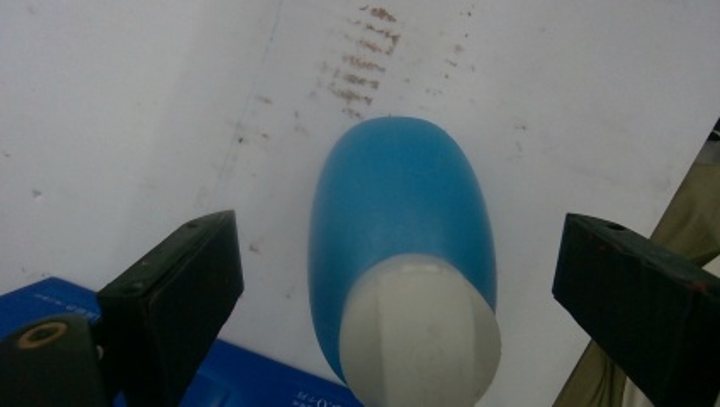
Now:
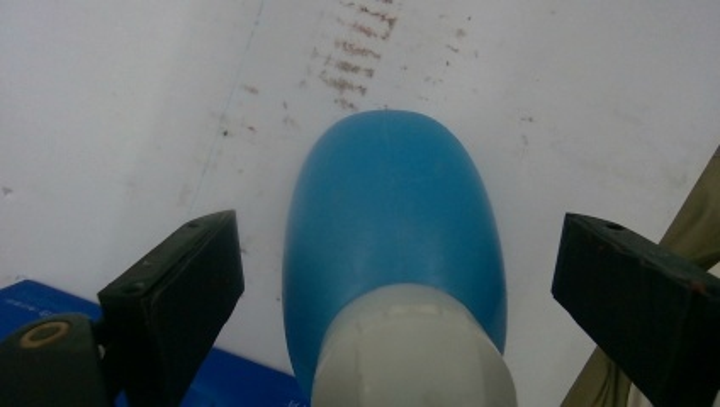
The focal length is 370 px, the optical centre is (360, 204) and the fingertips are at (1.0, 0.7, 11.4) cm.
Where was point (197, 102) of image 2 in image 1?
[215, 111]
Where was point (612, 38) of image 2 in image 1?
[598, 53]
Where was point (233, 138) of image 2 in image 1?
[248, 144]
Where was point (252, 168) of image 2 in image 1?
[265, 172]
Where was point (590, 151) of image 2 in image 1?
[579, 157]
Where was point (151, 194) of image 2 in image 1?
[170, 196]
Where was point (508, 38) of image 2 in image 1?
[503, 53]
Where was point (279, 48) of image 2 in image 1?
[291, 62]
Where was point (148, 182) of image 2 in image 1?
[167, 185]
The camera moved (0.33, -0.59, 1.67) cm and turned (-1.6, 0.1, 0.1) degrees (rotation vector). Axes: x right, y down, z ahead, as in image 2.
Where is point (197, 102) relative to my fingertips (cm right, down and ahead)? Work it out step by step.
In image 1: (215, 111)
Lens distortion: small
Without the rotation = (215, 111) rotated by (1.6, -0.1, -0.1) degrees = (213, 100)
Parallax in x = 213 - 197 = 16 px
Pixels from centre = 213 - 360 = -147 px
Depth = (focal length * move right - pixels from centre * move ahead) / parallax = (370 * 0.33 - (-147) * 1.67) / 16 = (122.1 - (-245.49)) / 16 = 367.59 / 16 = 23.0 cm
Right of the camera = (x - centre x) * depth / focal length = (197 - 360) * 23.0 / 370 = -10.1 cm
Down from the camera = (y - centre y) * depth / focal length = (102 - 204) * 23.0 / 370 = -6.3 cm
From the fingertips = (right, down, depth) - fingertips = (-10.1, -6.3, 23.0) - (1.0, 0.7, 11.4) = (-11.1, -7.0, 11.6) cm
Between the fingers? no
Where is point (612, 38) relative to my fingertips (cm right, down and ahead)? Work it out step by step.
In image 1: (598, 53)
Lens distortion: small
Without the rotation = (598, 53) rotated by (1.6, -0.1, -0.1) degrees = (600, 41)
Parallax in x = 600 - 612 = -12 px
Pixels from centre = 600 - 360 = 240 px
Depth = (focal length * move right - pixels from centre * move ahead) / parallax = (370 * 0.33 - 240 * 1.67) / (-12) = (122.1 - 400.8) / (-12) = -278.7 / (-12) = 23.2 cm
Right of the camera ≈ 16.0 cm
Down from the camera ≈ -10.6 cm
From the fingertips = (right, down, depth) - fingertips = (16.0, -10.6, 23.2) - (1.0, 0.7, 11.4) = (15.0, -11.3, 11.8) cm
Between the fingers? no
